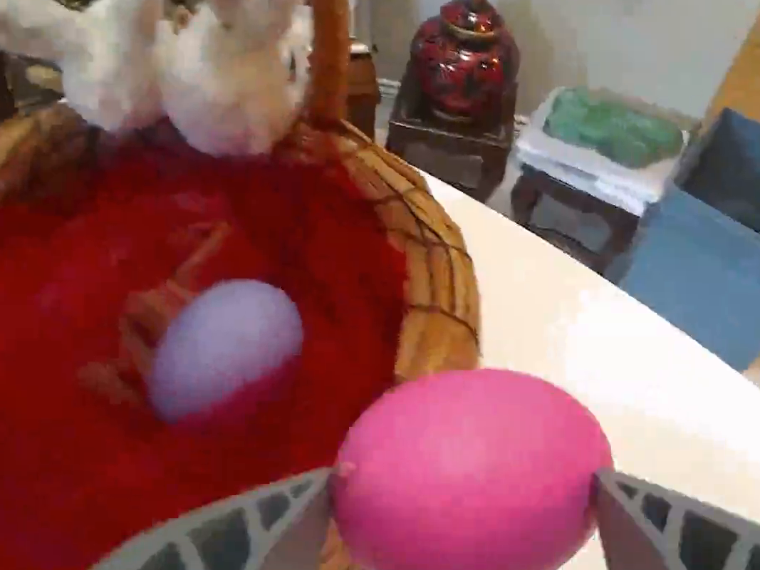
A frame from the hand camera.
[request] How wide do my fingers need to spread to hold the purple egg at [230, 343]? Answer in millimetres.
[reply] roughly 36 millimetres
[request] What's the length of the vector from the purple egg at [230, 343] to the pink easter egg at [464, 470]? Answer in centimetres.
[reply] roughly 11.7 centimetres
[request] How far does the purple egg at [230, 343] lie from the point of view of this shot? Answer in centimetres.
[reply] roughly 20.4 centimetres
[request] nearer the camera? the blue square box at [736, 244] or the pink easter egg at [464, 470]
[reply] the pink easter egg
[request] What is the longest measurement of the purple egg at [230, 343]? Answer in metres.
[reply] roughly 0.052 metres
